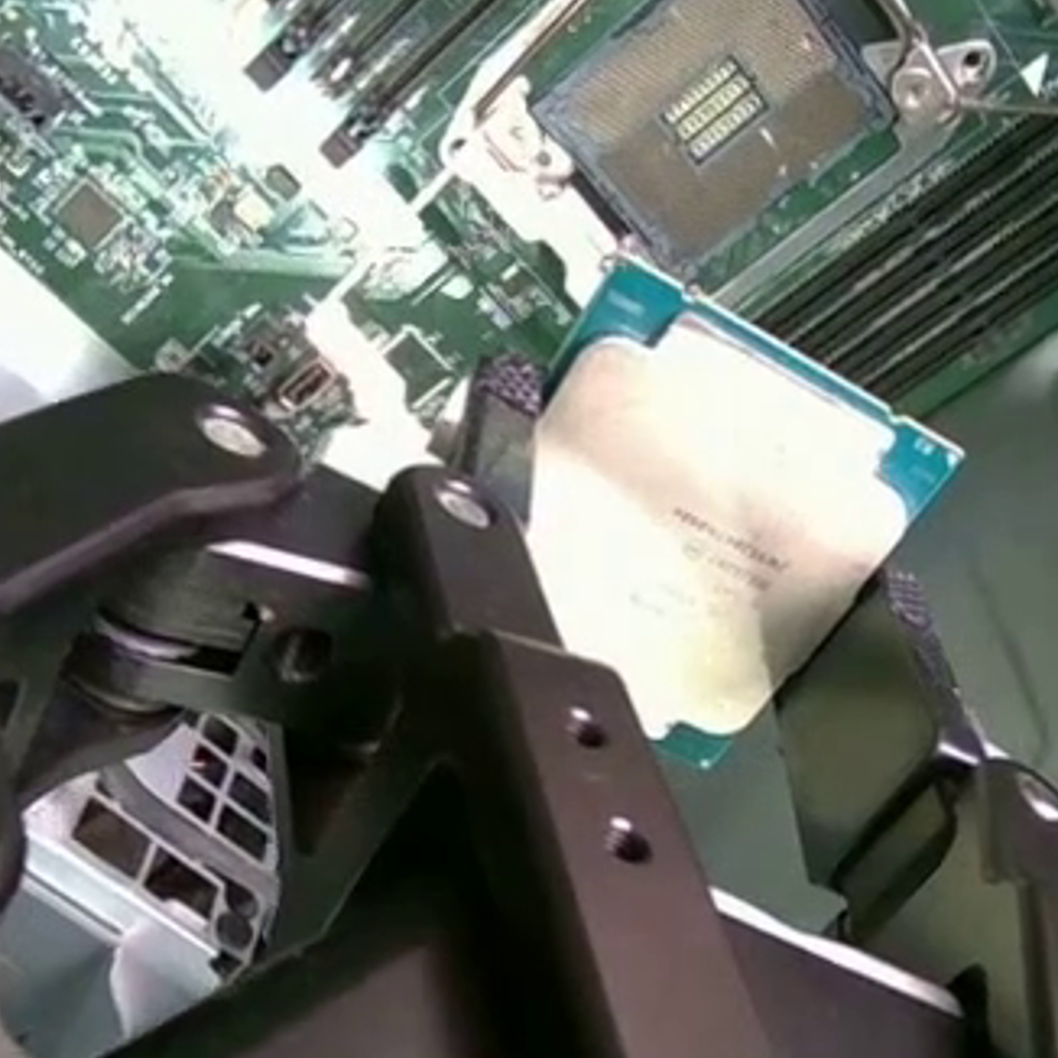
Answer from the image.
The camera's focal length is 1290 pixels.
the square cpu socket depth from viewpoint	10.5 inches
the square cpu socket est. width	2.3 inches
